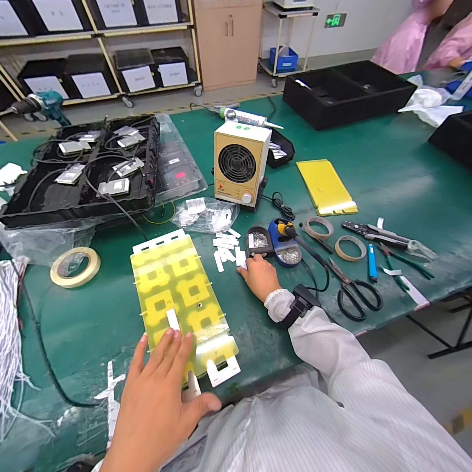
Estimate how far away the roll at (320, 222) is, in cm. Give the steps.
Edge pixels: (306, 220), (330, 236)
Real size across the line of sight: about 9.4 cm
Size in the image = sqrt((330 - 306)^2 + (236 - 220)^2) = 29 px
Focal length: about 200 px
Distance = focal length * real size / size in the image = 200 * 9.4 / 29 = 64.8 cm
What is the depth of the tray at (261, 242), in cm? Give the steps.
Edge pixels: (262, 227), (262, 257)
Real size across the line of sight: about 9.4 cm
Size in the image = 257 - 227 = 30 px
Distance = focal length * real size / size in the image = 200 * 9.4 / 30 = 62.7 cm
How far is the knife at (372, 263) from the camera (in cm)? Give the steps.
Edge pixels: (371, 244), (373, 282)
Real size across the line of sight: about 11.4 cm
Size in the image = sqrt((373 - 371)^2 + (282 - 244)^2) = 38 px
Distance = focal length * real size / size in the image = 200 * 11.4 / 38 = 60.0 cm
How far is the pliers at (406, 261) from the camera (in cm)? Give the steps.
Edge pixels: (377, 245), (434, 277)
Real size across the line of sight: about 19.6 cm
Size in the image = sqrt((434 - 377)^2 + (277 - 245)^2) = 65 px
Distance = focal length * real size / size in the image = 200 * 19.6 / 65 = 60.3 cm
